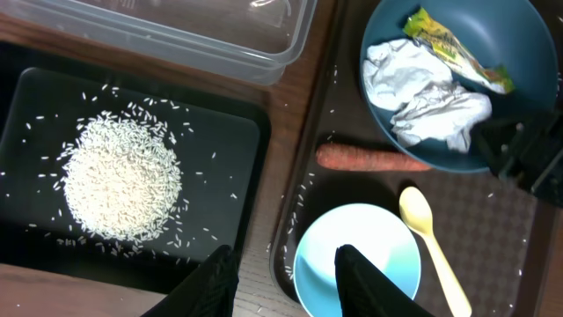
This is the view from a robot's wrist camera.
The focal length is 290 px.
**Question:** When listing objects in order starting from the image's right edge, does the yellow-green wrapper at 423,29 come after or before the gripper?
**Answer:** before

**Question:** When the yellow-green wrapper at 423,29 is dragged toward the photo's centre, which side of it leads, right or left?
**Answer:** left

